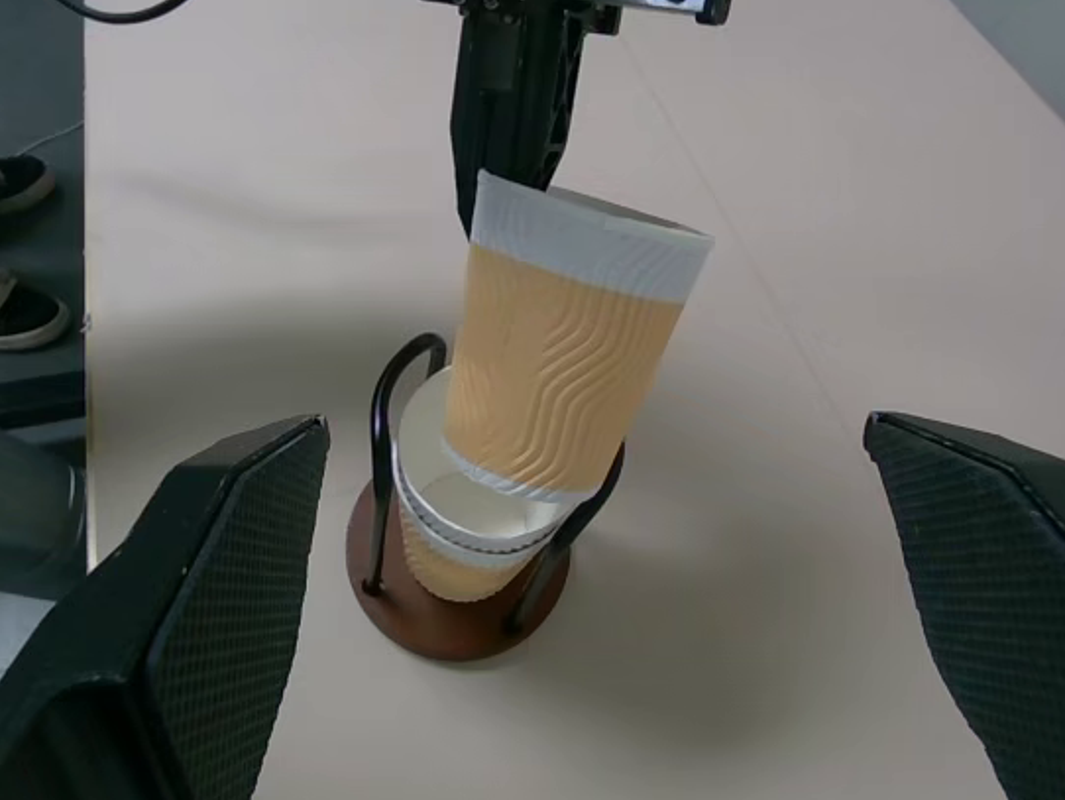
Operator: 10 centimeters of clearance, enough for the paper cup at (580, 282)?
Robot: Yes.
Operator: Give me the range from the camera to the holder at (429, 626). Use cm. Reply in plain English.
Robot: The range from the camera to the holder at (429, 626) is 33.5 centimeters.
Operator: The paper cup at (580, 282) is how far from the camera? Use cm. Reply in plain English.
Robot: In this image, the depth of the paper cup at (580, 282) is roughly 20.5 centimeters.
